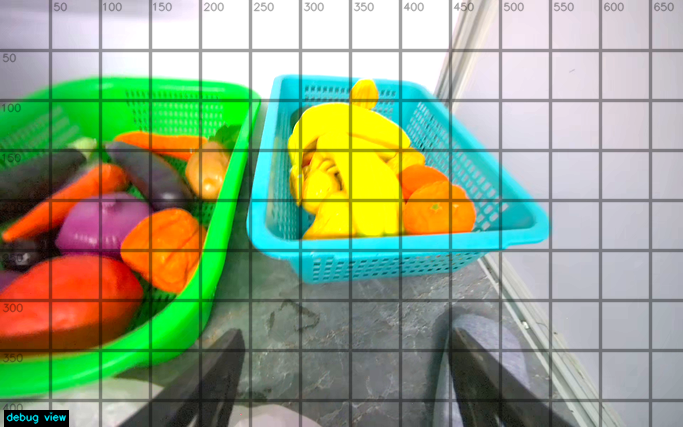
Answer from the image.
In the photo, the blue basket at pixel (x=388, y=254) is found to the right of the gripper.
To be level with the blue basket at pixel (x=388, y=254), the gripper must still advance 75 millimeters.
